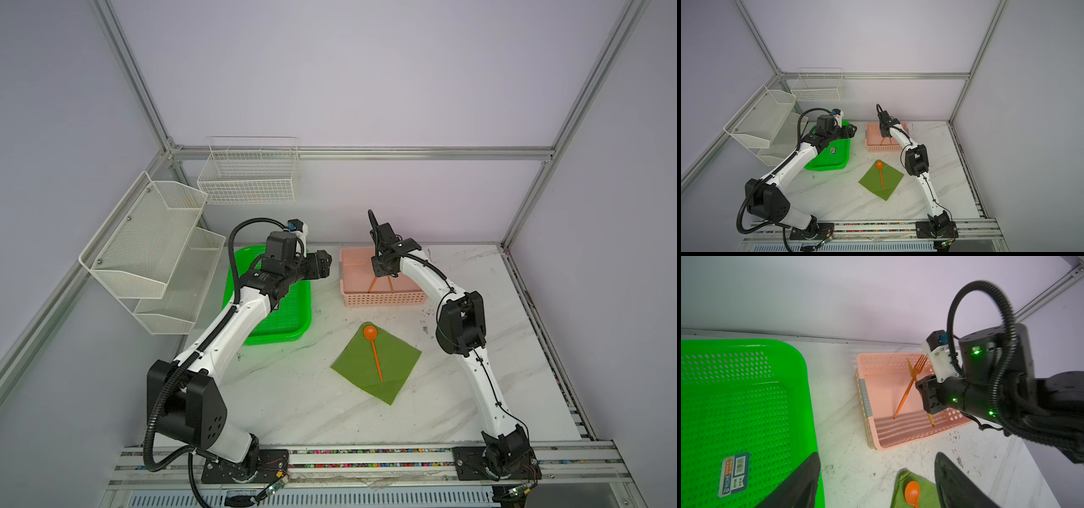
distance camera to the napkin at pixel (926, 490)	33.6 cm.
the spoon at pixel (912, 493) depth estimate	31.2 cm.
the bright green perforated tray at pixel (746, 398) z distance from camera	29.2 cm.
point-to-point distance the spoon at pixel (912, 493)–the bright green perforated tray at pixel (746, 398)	40.1 cm.
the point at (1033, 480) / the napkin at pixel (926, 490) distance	43.2 cm.
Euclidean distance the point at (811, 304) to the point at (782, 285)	6.5 cm.
